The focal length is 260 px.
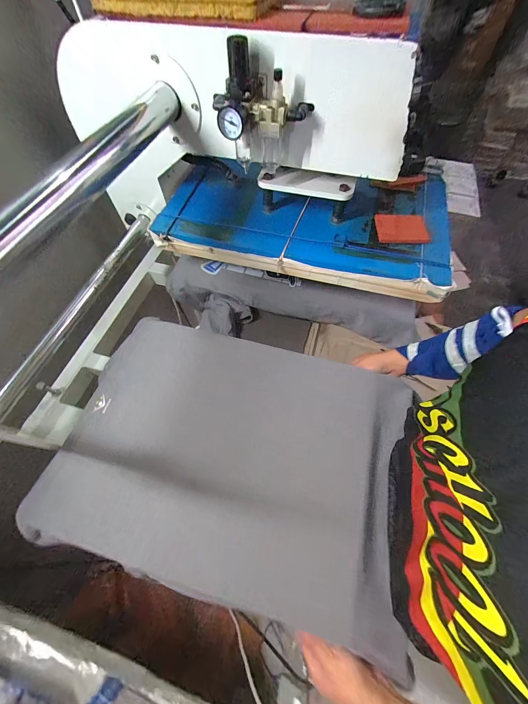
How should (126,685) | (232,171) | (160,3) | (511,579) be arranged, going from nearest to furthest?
(511,579)
(160,3)
(126,685)
(232,171)

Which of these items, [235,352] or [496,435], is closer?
[496,435]

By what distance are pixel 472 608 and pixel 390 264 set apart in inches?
18.36

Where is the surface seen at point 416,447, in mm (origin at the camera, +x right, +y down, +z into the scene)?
(191, 119, 327)

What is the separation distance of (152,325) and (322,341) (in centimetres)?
113.8

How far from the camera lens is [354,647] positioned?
34.7cm

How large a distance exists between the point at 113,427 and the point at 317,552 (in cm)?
39.6

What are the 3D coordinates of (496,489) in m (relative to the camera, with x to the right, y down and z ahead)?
(0.177, 0.105, 0.199)

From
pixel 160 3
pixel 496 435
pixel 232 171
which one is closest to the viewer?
pixel 496 435

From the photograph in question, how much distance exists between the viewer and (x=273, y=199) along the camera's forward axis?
0.55 m

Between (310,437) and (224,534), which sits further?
(310,437)

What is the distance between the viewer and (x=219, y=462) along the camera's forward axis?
447 mm

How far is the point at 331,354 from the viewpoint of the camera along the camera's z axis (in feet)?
5.18

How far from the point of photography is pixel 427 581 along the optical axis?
24.5cm

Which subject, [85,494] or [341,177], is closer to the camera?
[85,494]

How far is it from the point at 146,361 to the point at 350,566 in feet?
1.61

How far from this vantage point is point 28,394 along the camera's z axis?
568 millimetres

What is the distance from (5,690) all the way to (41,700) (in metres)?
0.10

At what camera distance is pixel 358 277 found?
0.51m

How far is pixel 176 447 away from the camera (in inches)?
17.97

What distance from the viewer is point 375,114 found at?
0.43 m

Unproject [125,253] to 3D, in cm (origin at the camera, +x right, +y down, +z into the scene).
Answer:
(-33.9, -24.2, 63.9)

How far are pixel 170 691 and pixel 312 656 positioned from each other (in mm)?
255
